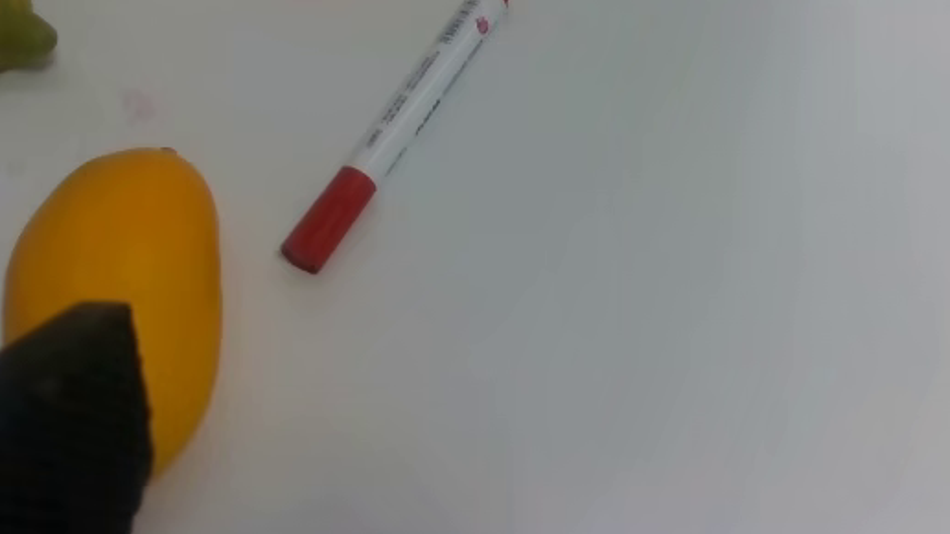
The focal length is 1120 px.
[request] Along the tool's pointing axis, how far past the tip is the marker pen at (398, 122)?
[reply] Still 28.6 cm.
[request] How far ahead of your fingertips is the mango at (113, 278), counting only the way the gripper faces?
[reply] About 19.2 cm along the axis.
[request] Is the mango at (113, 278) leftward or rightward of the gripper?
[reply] Left, that's it.
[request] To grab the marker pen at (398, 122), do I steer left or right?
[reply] Going by the photo, left.
